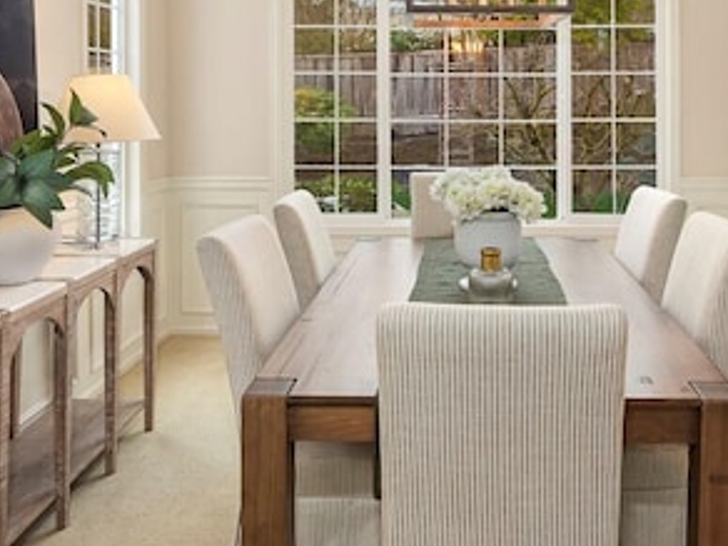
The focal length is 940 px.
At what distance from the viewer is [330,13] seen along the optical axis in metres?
5.43

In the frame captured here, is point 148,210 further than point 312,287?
Yes

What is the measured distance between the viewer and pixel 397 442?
67.3 inches

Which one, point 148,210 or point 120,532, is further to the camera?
point 148,210

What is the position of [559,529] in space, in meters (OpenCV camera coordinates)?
(0.36, 0.46, 1.73)

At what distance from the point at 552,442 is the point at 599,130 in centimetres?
406

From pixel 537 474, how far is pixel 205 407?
9.28 feet

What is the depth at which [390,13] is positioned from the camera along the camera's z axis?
5400mm

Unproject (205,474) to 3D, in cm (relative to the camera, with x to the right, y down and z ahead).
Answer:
(-57, 73, 356)

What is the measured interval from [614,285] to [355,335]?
100 centimetres

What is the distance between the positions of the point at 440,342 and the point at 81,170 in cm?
177

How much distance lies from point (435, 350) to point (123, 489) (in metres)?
2.14

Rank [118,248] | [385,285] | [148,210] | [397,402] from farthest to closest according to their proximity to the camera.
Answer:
[148,210] → [118,248] → [385,285] → [397,402]

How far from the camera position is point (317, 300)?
9.23ft

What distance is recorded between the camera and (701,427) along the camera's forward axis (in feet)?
6.07

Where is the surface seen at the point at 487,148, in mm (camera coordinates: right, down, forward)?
(736, -743, 5490)

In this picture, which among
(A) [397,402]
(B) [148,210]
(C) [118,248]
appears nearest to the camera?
(A) [397,402]

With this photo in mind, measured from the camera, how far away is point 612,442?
5.48 ft

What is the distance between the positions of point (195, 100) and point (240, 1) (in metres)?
0.63

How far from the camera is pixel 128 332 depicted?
4.94m

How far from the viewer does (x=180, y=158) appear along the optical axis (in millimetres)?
5448

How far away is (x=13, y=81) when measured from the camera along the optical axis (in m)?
3.45

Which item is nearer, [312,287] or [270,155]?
[312,287]
